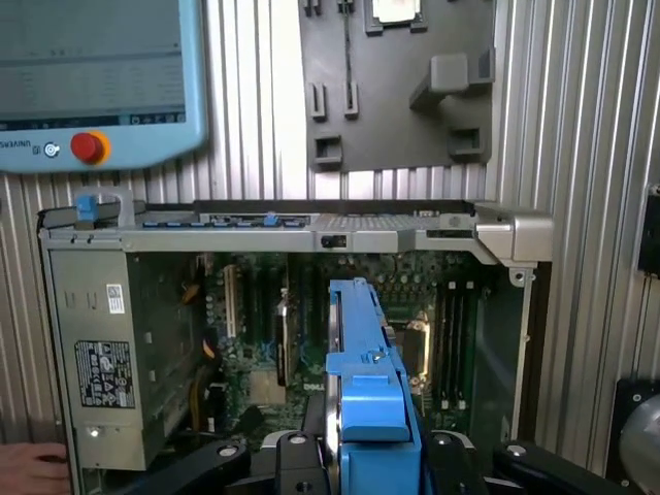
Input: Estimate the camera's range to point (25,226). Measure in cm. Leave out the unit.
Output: 51.9
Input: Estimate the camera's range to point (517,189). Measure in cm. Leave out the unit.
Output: 46.4
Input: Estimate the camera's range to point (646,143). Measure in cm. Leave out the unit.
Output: 44.6
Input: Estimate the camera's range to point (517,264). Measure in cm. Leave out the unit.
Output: 31.3
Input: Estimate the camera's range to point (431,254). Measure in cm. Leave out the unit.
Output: 46.4
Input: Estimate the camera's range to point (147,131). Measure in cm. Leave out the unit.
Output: 43.6
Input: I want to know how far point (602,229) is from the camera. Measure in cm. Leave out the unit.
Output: 46.5
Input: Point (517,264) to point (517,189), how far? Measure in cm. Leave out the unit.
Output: 18.6
